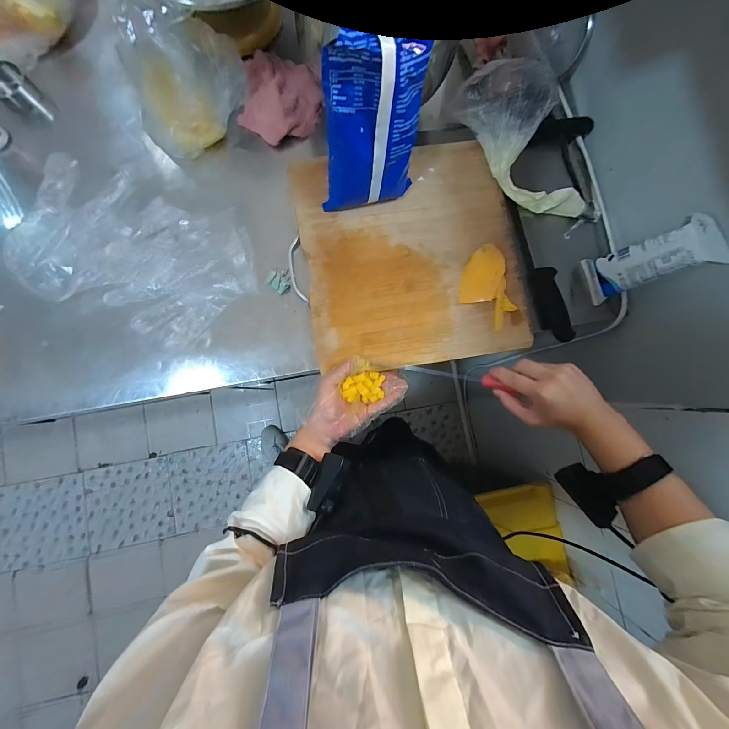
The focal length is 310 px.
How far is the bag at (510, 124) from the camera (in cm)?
49.3
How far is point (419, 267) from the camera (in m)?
0.482
